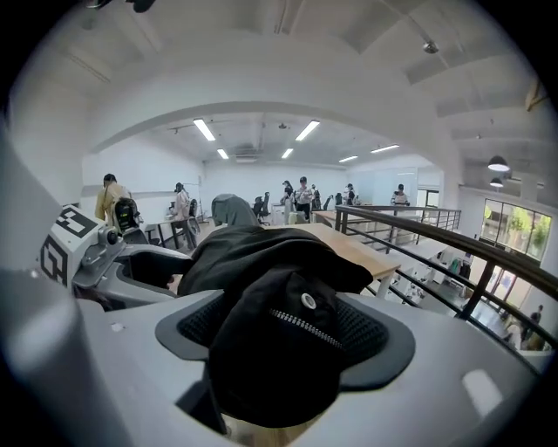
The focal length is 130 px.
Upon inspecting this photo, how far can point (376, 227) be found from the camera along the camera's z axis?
2155 mm

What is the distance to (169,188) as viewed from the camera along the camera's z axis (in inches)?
128.69

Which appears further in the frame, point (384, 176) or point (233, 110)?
point (384, 176)

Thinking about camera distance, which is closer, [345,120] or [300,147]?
[345,120]

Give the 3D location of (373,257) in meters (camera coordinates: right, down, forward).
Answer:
(0.702, 0.226, 0.827)

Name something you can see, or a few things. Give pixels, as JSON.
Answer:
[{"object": "small metal snap", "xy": [308, 301]}, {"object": "silver zip", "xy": [304, 326]}]

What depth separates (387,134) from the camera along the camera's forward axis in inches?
58.69

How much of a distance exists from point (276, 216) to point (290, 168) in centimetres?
245.7

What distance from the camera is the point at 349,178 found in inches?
249.08

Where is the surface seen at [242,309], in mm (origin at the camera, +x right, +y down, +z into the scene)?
(-26, 61, 87)

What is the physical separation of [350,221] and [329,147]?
5.36m

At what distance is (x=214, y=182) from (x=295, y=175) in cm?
384.3

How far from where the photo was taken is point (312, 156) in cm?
581.5

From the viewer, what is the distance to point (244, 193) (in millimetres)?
5923

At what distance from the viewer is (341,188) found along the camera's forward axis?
6.41 m

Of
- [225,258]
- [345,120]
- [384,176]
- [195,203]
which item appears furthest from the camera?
[384,176]

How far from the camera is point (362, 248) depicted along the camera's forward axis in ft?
3.30

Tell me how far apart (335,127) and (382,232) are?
144.99 inches
